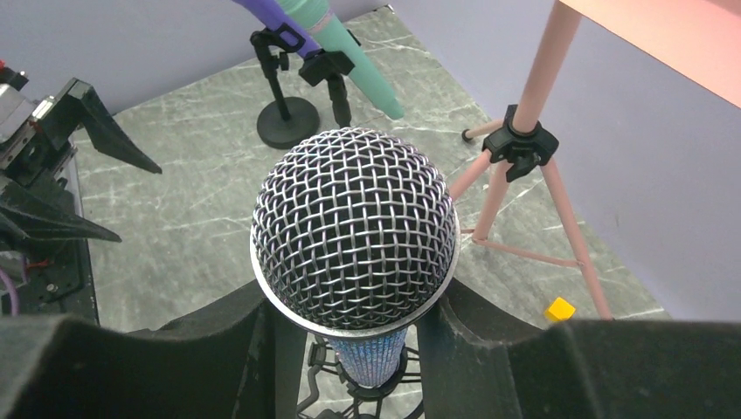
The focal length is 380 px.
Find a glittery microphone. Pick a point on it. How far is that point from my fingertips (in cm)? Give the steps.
Where the fingertips would meet: at (362, 255), depth ≈ 14.9 cm
Glittery microphone: at (356, 233), depth ≈ 8.0 cm
Forward = object depth - fingertip depth = 8.0 - 14.9 = -6.9 cm
Right of the fingertips ≈ 0.1 cm
Down from the fingertips ≈ -1.3 cm
Straight-line distance = √(forward² + right² + down²) = √((-6.9)² + 0.1² + (-1.3)²) = 7.0 cm
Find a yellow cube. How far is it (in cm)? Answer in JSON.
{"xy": [562, 310], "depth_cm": 48.8}
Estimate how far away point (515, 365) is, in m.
0.046
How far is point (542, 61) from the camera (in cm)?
26.0
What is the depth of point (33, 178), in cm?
37.0
